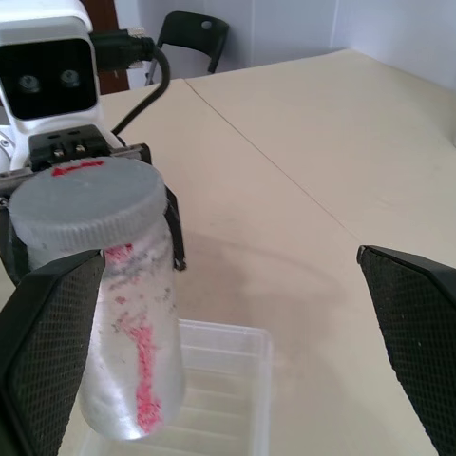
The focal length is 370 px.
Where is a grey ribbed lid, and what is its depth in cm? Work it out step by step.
Position in the image: (92, 203)
Edges: (12, 217), (165, 192)
Span in the image = sqrt((165 - 12)**2 + (217 - 192)**2) = 155 px
Physical span ~ 4.8 cm
Depth = focal length * physical span / span in the image = 370 * 4.8 / 155 = 11.5 cm
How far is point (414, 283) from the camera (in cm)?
7.8
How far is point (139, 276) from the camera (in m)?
0.125
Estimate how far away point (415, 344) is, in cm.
7.7
